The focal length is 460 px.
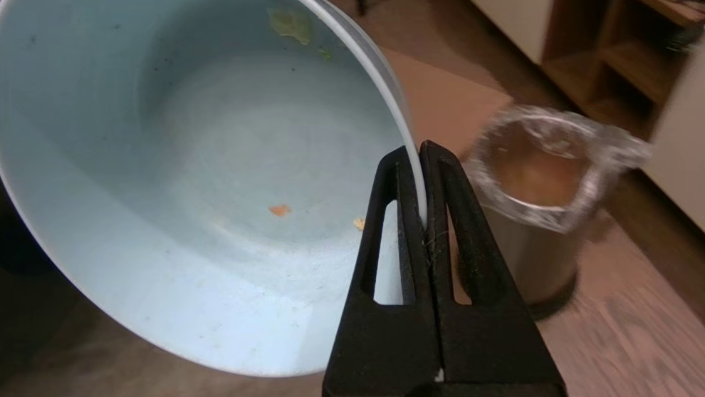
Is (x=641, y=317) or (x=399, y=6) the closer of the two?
(x=641, y=317)

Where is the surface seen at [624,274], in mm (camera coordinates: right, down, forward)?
(515, 145, 840)

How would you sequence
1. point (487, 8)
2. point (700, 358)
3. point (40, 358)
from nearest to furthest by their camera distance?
point (700, 358) → point (40, 358) → point (487, 8)

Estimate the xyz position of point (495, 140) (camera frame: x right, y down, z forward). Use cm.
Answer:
(23.9, -9.7, 74.5)

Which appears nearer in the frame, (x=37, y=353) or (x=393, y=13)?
(x=37, y=353)

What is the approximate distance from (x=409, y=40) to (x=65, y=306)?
120.6cm

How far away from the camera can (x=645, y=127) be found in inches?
37.17

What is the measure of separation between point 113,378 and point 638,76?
45.30 inches

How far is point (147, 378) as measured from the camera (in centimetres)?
83.5

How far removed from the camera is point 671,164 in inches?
32.08

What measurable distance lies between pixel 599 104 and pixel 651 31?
18.7 centimetres

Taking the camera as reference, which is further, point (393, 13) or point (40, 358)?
point (393, 13)

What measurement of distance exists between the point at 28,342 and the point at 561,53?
1.382 metres

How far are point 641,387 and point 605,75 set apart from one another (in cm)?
67.8

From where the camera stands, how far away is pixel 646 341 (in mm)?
755

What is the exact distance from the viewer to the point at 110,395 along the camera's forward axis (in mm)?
822

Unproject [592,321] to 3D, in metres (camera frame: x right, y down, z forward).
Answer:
(0.426, 0.218, 0.793)

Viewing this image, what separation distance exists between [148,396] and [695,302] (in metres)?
0.971

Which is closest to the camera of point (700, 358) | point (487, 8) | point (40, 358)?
point (700, 358)

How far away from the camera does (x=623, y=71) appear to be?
914mm

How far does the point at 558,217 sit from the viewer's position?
616 mm

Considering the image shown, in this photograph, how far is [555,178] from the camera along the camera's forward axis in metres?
0.765

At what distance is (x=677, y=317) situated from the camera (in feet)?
2.529
